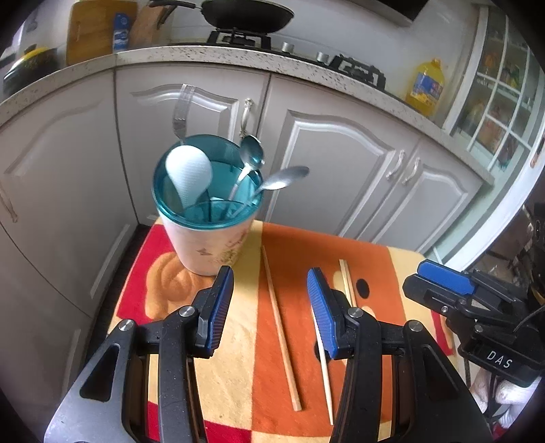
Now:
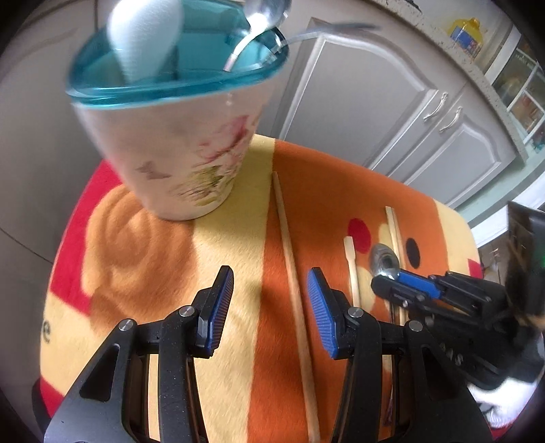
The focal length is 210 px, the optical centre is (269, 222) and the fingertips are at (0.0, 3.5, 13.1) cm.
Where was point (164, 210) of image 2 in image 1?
[201, 269]
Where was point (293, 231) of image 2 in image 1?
[275, 282]
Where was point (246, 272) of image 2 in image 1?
[245, 307]
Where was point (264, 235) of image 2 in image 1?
[257, 285]
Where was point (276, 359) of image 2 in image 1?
[269, 374]
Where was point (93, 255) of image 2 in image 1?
[153, 295]
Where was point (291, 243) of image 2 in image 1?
[274, 290]
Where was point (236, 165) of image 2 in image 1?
[241, 246]
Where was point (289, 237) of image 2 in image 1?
[273, 286]
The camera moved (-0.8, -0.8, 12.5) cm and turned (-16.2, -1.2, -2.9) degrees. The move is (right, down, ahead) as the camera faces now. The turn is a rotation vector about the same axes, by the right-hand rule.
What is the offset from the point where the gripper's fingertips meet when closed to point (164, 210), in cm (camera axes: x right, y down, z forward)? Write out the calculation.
Match in image 1: (201, 269)
Lens distortion: too large to triangulate
Depth ~ 13.4 cm
Right of the camera ~ -7.4 cm
Down from the camera ~ -0.9 cm
From the fingertips = (right, down, depth) - fingertips = (-7.4, -0.9, 13.4) - (0.0, 3.5, 13.1) = (-7.4, -4.4, 0.3) cm
Between the fingers? no
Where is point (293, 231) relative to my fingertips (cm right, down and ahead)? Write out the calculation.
Match in image 1: (275, 282)
Lens distortion: too large to triangulate
Depth ~ 17.2 cm
Right of the camera = (x - centre x) * depth / focal length = (293 - 269) * 17.2 / 210 = 2.0 cm
Down from the camera = (y - centre y) * depth / focal length = (231 - 222) * 17.2 / 210 = 0.7 cm
From the fingertips = (right, down, depth) - fingertips = (2.0, 0.7, 17.2) - (0.0, 3.5, 13.1) = (2.0, -2.8, 4.1) cm
Between the fingers? no
